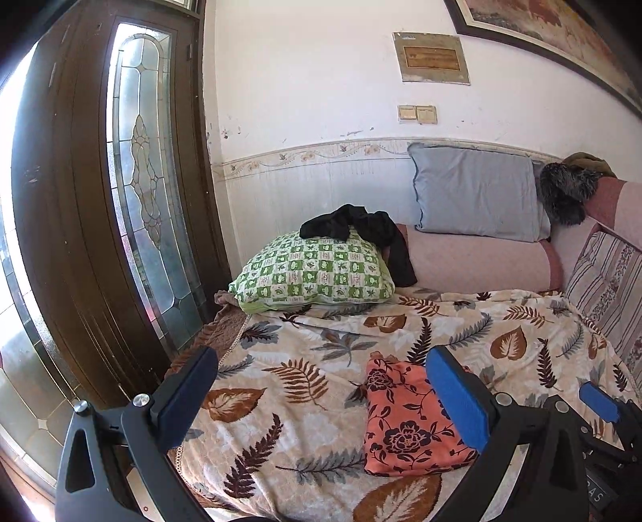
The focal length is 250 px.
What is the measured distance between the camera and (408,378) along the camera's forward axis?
47.8 cm

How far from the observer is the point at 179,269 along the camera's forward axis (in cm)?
100.3

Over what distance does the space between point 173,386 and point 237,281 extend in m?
0.789

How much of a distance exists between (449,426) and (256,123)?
4.489ft

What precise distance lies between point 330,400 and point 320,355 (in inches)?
6.05

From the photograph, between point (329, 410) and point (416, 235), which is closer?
point (329, 410)

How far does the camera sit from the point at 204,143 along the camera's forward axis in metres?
1.026

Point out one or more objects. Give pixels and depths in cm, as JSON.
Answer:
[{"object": "green checked pillow", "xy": [317, 277], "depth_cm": 74.7}, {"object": "crumpled black garment", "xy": [361, 231], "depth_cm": 87.0}]

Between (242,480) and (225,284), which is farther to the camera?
(225,284)

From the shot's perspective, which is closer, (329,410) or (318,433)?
(318,433)

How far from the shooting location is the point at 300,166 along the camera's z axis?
1.082 meters

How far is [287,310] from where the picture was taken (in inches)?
31.67

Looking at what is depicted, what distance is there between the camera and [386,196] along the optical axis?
40.27 inches

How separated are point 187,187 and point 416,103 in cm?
111.4

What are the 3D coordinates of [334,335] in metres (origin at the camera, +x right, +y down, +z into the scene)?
(0.041, 0.168, 0.687)

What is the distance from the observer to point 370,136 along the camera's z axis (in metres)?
0.940

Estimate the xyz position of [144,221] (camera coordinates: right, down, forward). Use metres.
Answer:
(-0.710, -0.221, 0.795)

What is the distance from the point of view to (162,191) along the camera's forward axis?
863mm
